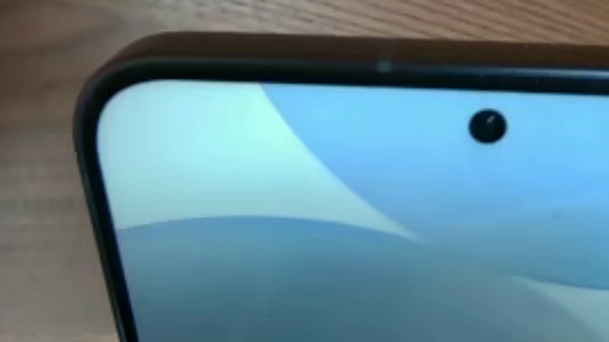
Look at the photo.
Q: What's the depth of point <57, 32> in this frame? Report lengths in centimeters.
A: 26.7 cm
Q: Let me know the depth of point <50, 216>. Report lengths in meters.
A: 0.282 m
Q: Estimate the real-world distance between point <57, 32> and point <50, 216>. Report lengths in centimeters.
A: 6.5 cm
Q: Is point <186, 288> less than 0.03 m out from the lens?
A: No
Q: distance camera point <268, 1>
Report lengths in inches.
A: 11.3 in
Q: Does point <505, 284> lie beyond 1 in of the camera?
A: Yes
